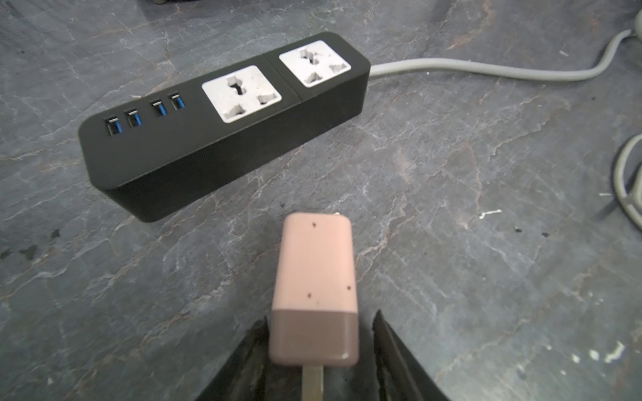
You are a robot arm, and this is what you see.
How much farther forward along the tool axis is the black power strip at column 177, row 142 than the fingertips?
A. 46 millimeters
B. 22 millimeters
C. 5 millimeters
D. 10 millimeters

A

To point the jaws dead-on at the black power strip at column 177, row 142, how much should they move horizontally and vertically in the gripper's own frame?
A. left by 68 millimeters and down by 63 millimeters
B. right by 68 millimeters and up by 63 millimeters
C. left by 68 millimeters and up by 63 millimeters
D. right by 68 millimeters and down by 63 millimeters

C

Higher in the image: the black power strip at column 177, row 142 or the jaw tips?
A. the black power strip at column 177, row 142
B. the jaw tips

A

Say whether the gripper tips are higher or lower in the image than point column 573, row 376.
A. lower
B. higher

B

